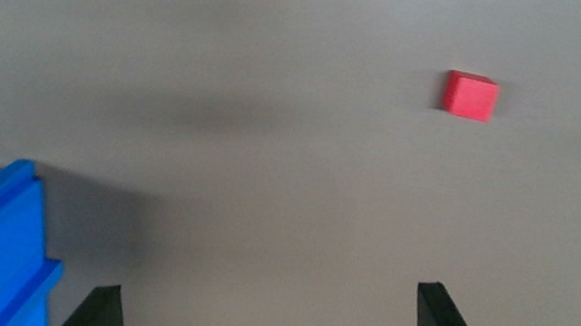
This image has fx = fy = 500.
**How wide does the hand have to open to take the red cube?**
about 45 millimetres

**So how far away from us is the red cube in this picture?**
about 442 millimetres

